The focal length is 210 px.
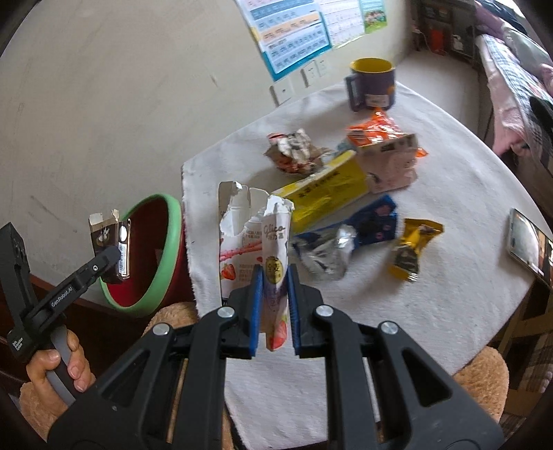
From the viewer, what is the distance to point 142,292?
0.397 metres

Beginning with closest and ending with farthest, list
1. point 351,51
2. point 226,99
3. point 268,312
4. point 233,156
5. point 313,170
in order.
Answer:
point 268,312, point 313,170, point 233,156, point 226,99, point 351,51

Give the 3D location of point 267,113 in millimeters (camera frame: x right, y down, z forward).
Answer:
(-30, -374, 693)

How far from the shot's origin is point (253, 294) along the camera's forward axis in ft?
0.298

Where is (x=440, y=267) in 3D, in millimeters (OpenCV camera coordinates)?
(185, 56, 180)

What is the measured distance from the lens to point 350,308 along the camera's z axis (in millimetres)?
199

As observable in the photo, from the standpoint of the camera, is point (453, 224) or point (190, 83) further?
point (190, 83)

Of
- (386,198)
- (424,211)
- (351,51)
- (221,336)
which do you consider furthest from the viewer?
(351,51)

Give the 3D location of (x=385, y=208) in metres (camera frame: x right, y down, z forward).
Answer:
(0.112, -0.009, 0.197)

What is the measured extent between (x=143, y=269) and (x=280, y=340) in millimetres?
465

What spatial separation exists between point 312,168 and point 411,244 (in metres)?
0.170

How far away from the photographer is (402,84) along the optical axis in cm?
34.8

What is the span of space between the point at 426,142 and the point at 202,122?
56.4cm

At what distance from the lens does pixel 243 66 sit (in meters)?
0.533

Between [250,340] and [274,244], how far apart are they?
0.052 meters

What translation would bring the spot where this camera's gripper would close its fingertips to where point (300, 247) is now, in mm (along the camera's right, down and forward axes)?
(28, -3, 112)

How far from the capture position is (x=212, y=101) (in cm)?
53.7

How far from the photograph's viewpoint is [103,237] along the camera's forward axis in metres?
0.189

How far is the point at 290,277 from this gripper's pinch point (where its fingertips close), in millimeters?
26

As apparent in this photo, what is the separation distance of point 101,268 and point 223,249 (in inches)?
5.86

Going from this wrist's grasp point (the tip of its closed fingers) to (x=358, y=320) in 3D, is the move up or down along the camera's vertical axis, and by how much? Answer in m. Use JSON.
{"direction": "down", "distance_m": 0.069}

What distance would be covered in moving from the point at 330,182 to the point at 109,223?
27.0 cm

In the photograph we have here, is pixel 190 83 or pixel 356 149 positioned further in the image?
pixel 190 83

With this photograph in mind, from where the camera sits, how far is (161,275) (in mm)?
263

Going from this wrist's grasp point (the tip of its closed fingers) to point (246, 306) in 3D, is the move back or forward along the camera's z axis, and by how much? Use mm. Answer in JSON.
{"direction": "back", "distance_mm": 46}

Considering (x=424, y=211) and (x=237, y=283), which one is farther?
(x=424, y=211)

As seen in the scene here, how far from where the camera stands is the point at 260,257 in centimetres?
11.9
